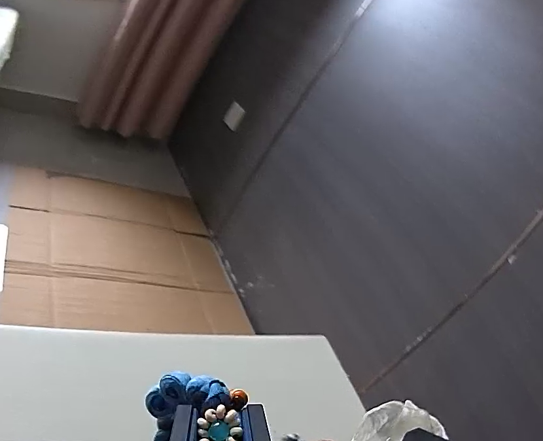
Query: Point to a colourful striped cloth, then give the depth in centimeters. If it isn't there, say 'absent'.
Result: absent
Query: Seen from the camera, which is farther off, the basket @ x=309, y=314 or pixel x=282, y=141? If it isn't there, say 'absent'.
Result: absent
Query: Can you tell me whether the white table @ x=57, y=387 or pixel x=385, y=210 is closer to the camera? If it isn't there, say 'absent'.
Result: The white table @ x=57, y=387
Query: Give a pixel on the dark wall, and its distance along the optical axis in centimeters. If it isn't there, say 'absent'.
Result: x=443, y=171, 79.6 cm
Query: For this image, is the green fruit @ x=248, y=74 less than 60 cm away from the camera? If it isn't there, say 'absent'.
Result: absent
